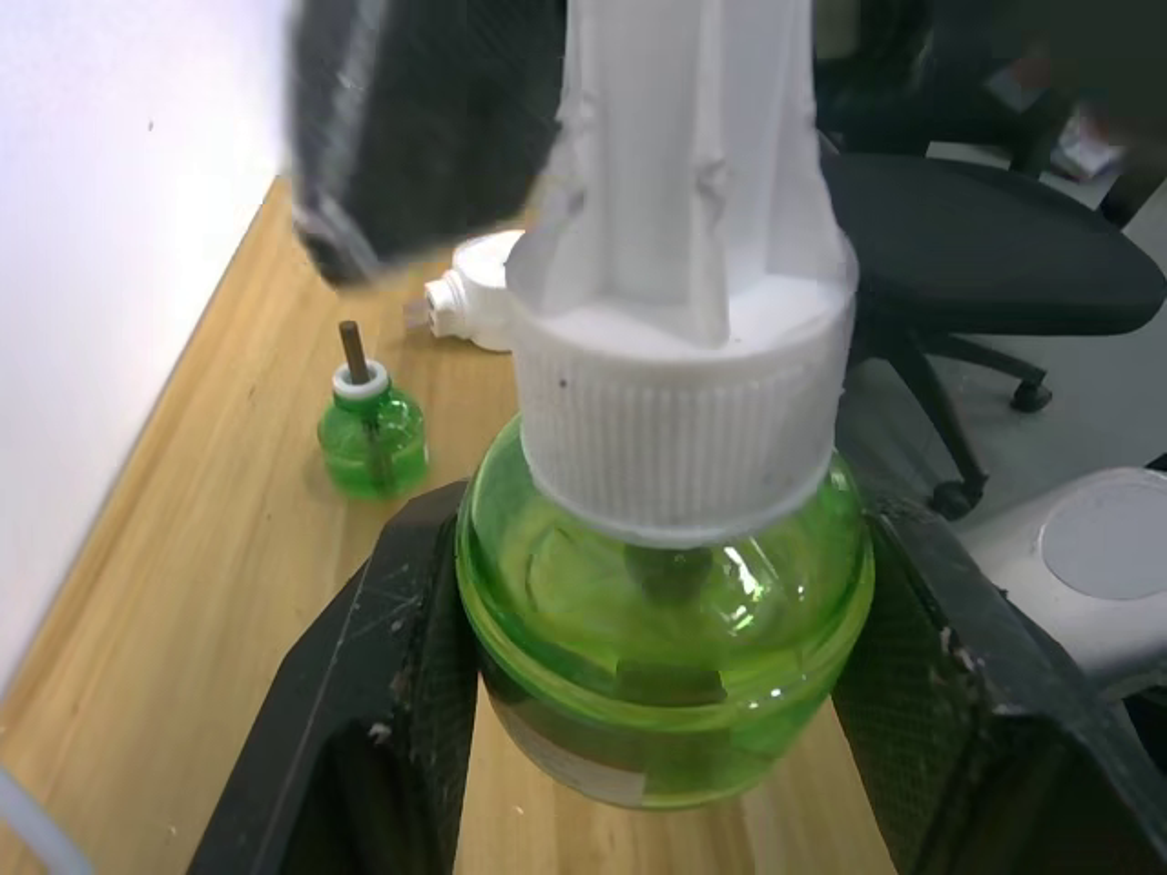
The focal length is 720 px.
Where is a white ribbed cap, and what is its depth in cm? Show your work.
Location: (682, 274)
Edges: (507, 273), (856, 273)
Size in the image = 856 - 507 = 349 px
Real size ≈ 2.8 cm
Depth = focal length × real size / size in the image = 720 × 2.8 / 349 = 5.8 cm
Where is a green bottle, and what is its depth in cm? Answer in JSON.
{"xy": [653, 675], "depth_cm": 6.2}
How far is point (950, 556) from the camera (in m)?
0.07
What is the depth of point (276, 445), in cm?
33.0
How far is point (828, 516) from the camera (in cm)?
6.9
